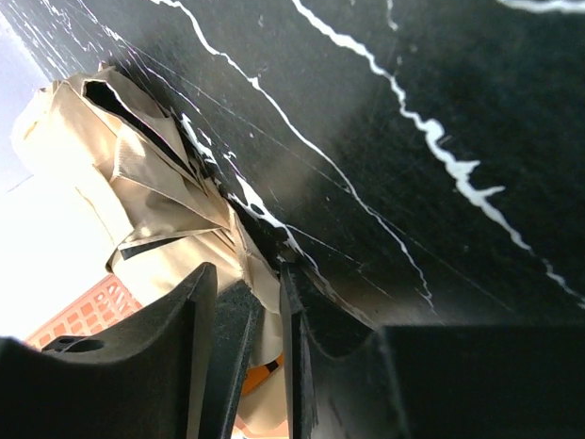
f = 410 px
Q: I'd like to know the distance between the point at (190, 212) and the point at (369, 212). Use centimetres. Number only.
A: 9.2
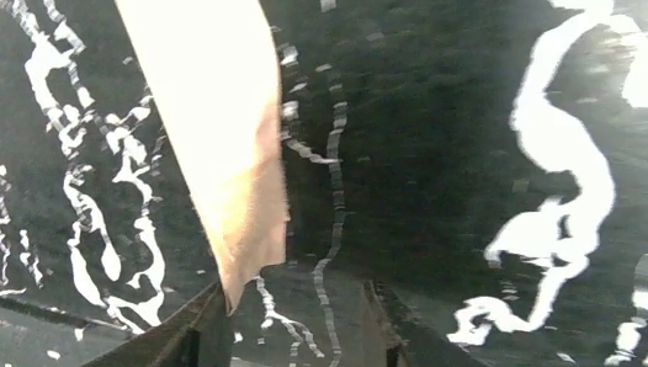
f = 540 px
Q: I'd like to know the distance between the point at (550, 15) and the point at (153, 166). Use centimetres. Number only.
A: 11.3
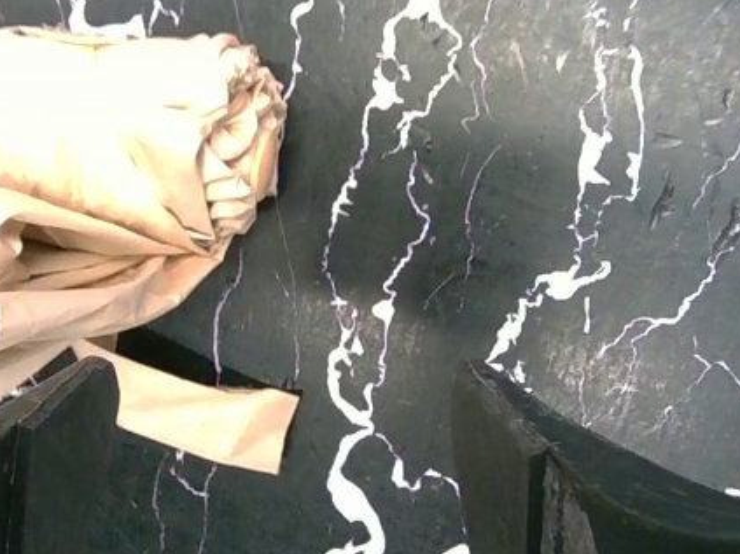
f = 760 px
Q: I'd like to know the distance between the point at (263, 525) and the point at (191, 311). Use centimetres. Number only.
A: 8.2
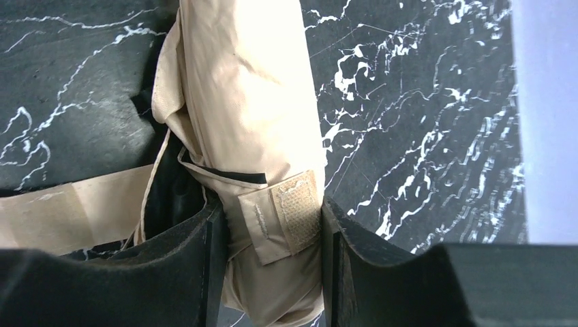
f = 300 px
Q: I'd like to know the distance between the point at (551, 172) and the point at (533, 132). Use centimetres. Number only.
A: 7.8
